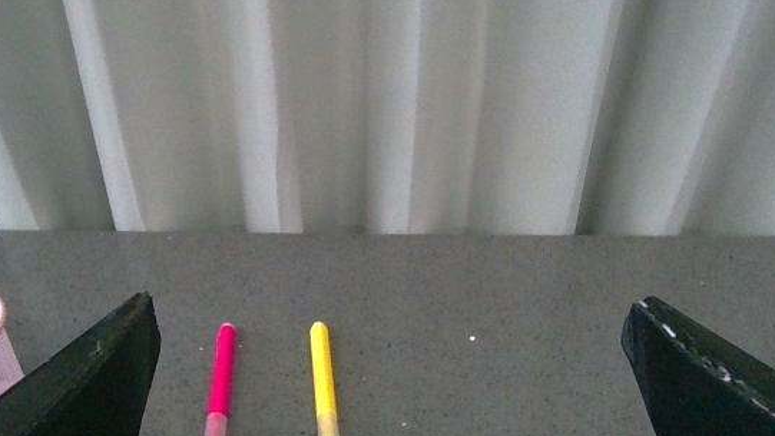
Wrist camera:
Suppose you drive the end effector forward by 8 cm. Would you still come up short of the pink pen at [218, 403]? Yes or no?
yes

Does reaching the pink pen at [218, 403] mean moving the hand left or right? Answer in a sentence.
Relative to the end effector, the pink pen at [218, 403] falls on the left.

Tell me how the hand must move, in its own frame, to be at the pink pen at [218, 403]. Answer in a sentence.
The fingertips will meet the pink pen at [218, 403] after a gripper-frame move of 9.6 cm left, 28.4 cm down and 21.0 cm forward.

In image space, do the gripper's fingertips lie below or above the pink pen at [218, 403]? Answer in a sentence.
In the camera image, the gripper's fingertips are above the pink pen at [218, 403].

